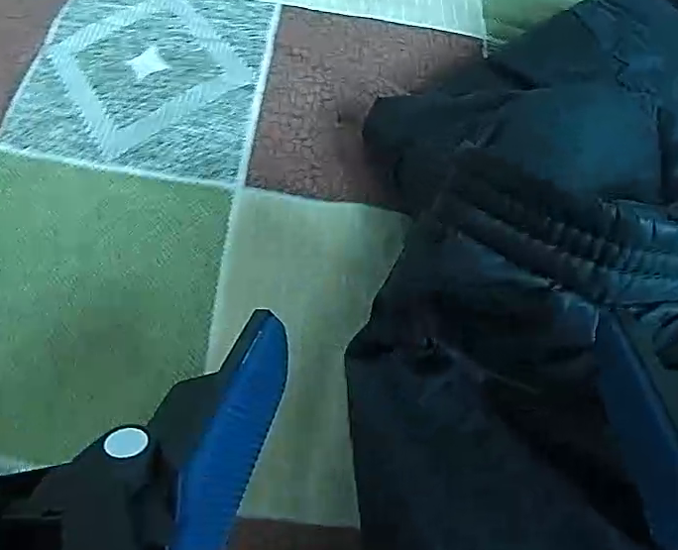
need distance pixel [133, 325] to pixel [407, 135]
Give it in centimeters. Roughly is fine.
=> 12 centimeters
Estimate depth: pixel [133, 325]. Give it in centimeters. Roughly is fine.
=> 19 centimeters
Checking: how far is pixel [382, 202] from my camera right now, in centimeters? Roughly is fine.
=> 22 centimeters
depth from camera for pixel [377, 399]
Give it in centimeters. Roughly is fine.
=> 16 centimeters
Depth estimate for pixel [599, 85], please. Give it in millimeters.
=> 203 millimeters
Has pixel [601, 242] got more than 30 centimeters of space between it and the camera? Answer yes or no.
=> no
